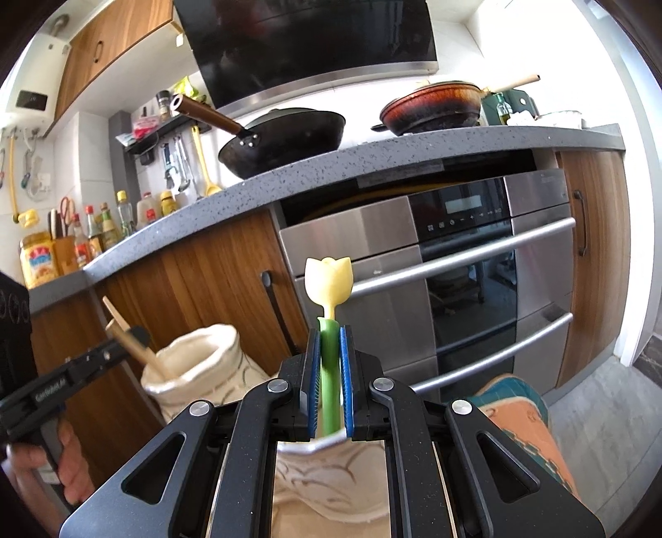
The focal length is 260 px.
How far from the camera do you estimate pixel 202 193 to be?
863mm

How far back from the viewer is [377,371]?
0.09m

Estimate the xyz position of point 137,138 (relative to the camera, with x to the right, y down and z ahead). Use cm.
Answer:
(-78.2, -54.4, 69.2)

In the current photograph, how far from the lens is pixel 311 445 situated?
0.325ft

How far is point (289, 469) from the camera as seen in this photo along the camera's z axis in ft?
0.35

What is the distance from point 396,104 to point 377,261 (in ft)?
1.49

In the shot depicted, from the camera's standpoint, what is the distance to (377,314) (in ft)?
1.31

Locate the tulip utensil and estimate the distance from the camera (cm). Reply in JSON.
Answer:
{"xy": [330, 331], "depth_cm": 11.9}

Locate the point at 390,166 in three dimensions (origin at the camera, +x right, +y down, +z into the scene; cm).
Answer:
(8.0, -14.5, 32.0)

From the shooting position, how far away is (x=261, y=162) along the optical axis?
541 mm

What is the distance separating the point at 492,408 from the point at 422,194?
0.30 m

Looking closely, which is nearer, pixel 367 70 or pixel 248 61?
pixel 248 61

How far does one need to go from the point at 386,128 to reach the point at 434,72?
0.44 metres

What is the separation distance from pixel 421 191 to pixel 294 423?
0.37m

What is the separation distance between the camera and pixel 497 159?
38.9 cm

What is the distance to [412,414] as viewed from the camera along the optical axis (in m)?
0.06

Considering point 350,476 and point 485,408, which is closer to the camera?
point 350,476
